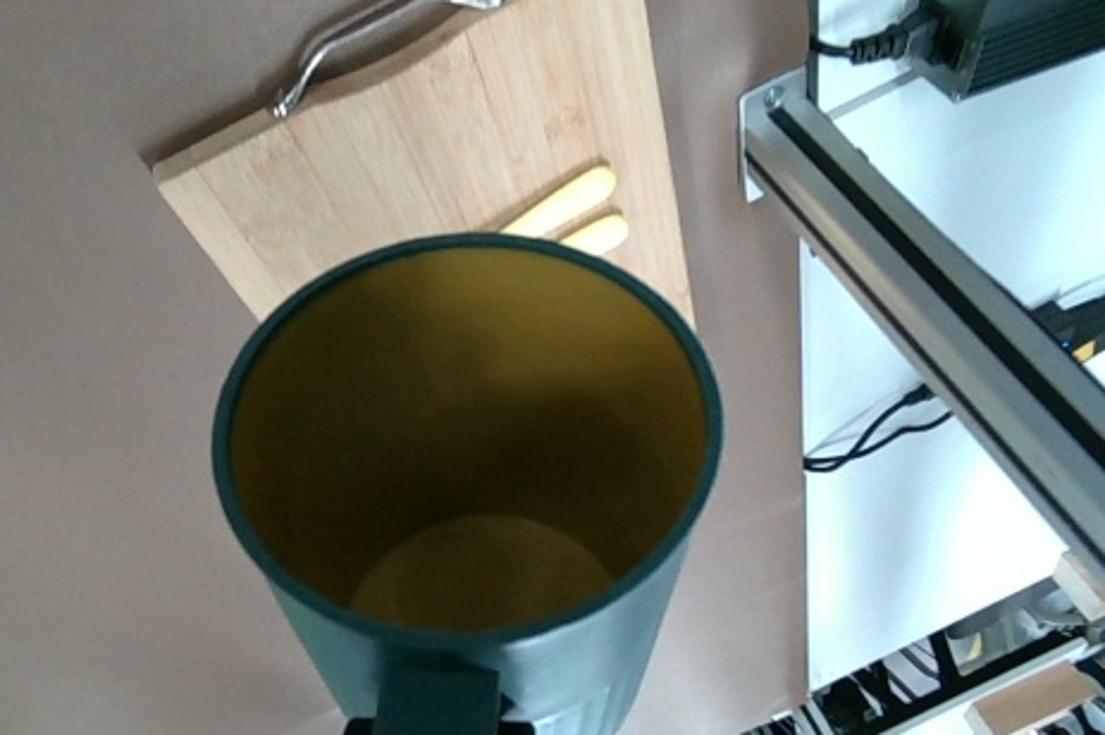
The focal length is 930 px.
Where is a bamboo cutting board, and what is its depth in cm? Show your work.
Position in the image: (442, 139)
Endpoints: (169, 202), (662, 125)
Size in pixels = sqrt((662 - 169)**2 + (202 - 125)**2) = 499 px
Physical size ~ 25.3 cm
Depth = focal length * physical size / size in pixels = 930 * 25.3 / 499 = 47.2 cm
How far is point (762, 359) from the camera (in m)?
0.718
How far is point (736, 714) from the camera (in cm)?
145.6
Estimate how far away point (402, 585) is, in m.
0.212
